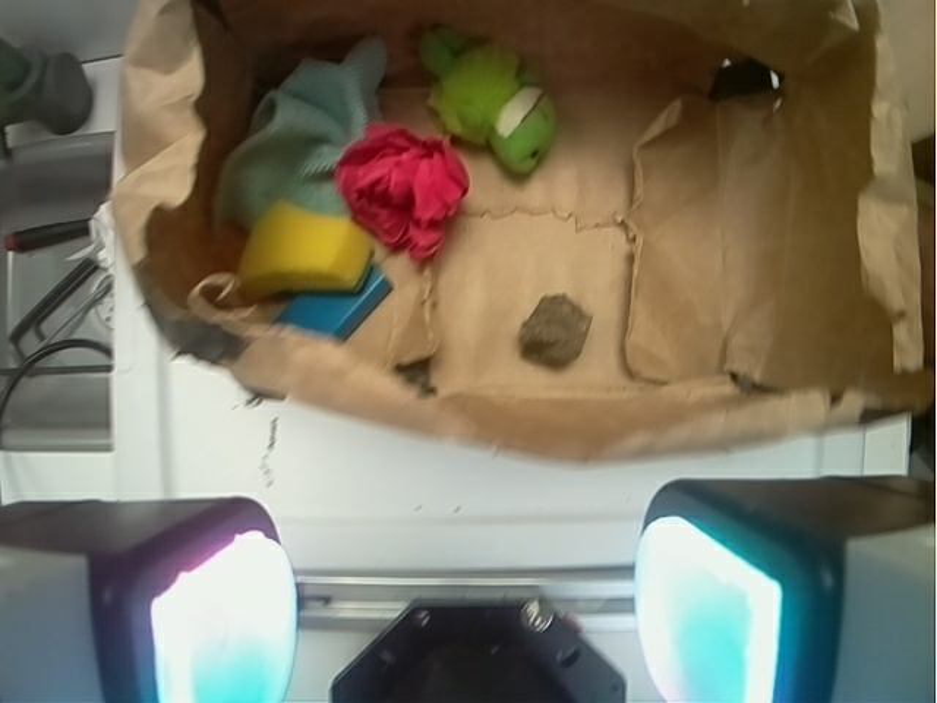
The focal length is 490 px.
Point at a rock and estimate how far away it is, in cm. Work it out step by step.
Location: (554, 333)
Edges: (530, 315), (580, 353)
Size in the image = sqrt((580 - 530)**2 + (353 - 315)**2) = 63 px
Real size ~ 3.1 cm
Distance = focal length * real size / size in the image = 490 * 3.1 / 63 = 24.1 cm
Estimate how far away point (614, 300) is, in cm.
26.1
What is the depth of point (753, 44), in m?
0.177
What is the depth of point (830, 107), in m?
0.179
